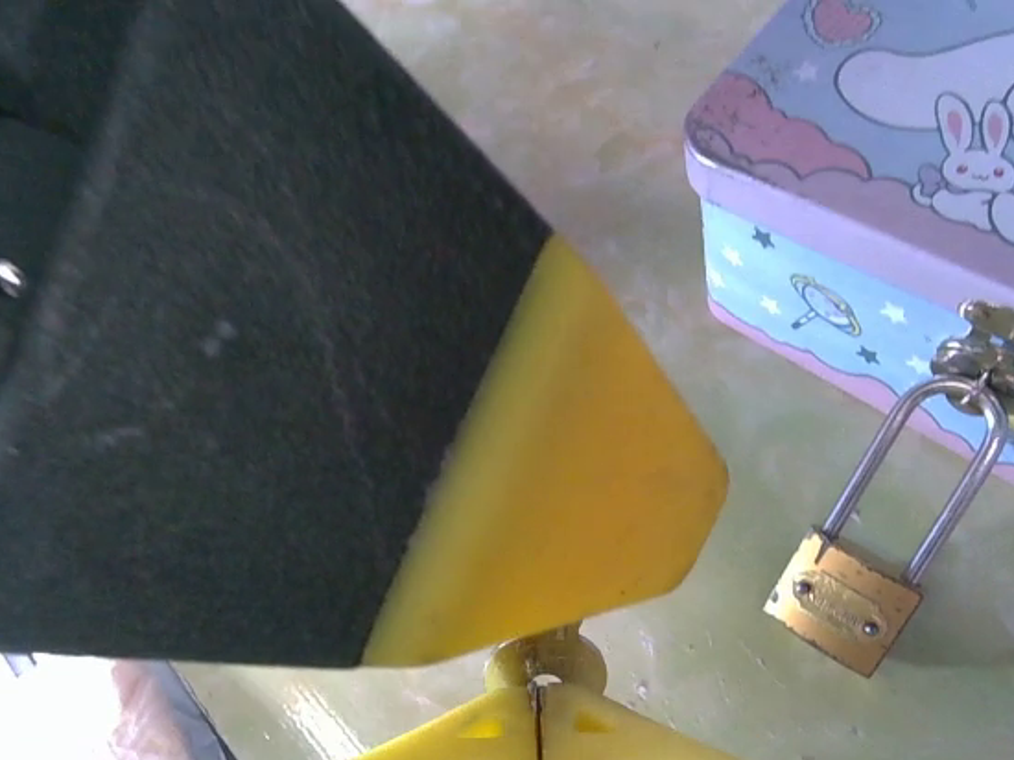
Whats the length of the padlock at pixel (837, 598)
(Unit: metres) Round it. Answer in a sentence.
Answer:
That's around 0.07 m.
